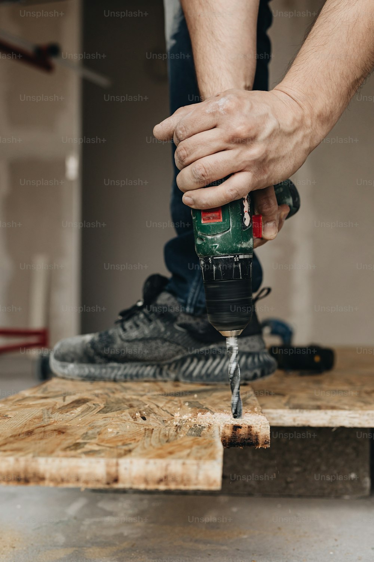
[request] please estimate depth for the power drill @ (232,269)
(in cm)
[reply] 74.8 centimetres.
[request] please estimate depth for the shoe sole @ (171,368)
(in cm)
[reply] 98.7 centimetres.
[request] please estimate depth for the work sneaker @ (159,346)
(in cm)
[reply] 98.1 centimetres.
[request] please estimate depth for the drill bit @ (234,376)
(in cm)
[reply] 74.5 centimetres.
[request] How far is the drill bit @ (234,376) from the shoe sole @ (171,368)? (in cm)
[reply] ~25.2 centimetres
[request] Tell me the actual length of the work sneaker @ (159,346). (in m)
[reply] Around 0.279 metres long.
